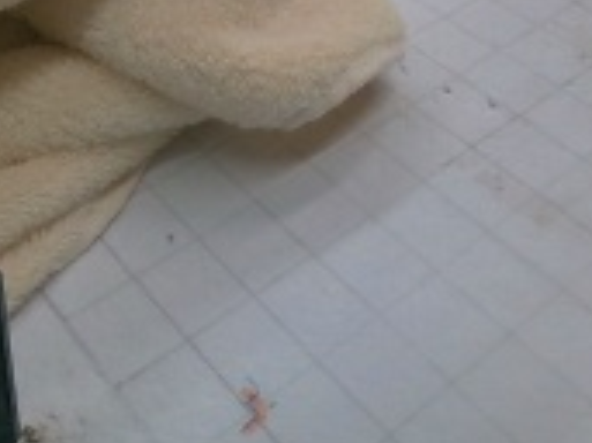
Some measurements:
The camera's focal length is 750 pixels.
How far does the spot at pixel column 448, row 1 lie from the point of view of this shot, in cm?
Approx. 26.4 centimeters
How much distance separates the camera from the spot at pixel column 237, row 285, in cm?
Approx. 18.7 centimeters
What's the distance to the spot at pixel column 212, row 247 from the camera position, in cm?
Approx. 19.4 centimeters
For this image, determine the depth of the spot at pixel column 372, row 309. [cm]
Approx. 18.2 centimeters
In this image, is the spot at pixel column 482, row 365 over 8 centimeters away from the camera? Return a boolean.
True
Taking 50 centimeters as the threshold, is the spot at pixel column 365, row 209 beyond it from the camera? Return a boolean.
False
